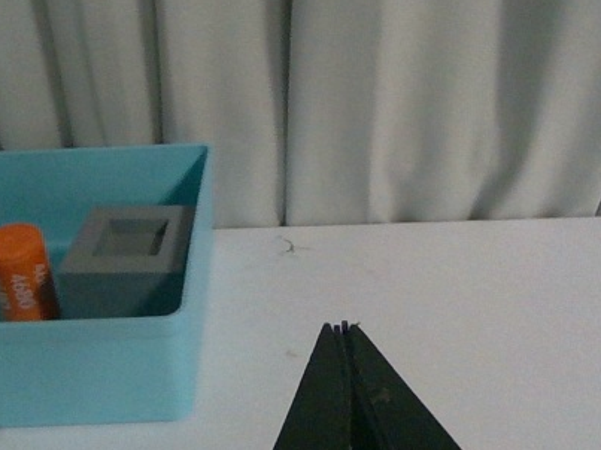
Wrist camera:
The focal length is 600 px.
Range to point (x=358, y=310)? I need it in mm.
It's roughly 510 mm from the lens.
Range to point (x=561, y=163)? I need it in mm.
It's roughly 590 mm from the lens.
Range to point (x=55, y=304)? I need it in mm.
It's roughly 472 mm from the lens.
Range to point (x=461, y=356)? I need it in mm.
It's roughly 469 mm from the lens.
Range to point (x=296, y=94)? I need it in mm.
It's roughly 530 mm from the lens.
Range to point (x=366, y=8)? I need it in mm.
It's roughly 475 mm from the lens.
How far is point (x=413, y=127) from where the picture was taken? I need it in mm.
I'd estimate 562 mm.
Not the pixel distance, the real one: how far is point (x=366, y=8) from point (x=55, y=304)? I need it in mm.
Looks like 347 mm.
